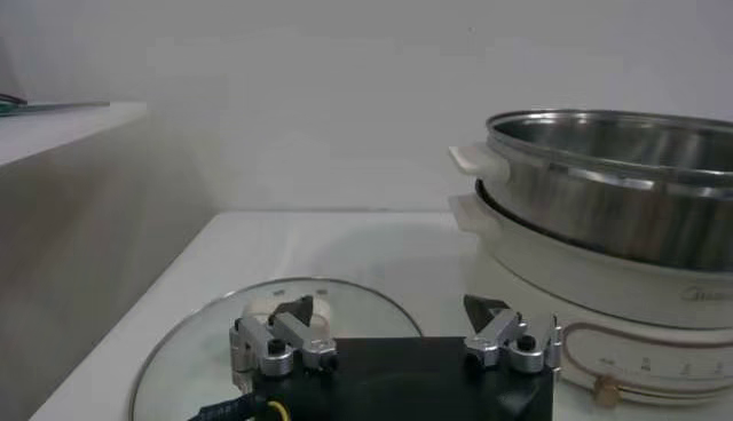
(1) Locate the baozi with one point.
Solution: I can't see the baozi here.
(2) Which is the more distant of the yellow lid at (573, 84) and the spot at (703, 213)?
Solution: I can't find the yellow lid in this picture.
(3) Compare the depth of the lid at (196, 344) and the spot at (313, 29); which is closer to the camera?
Solution: the lid at (196, 344)
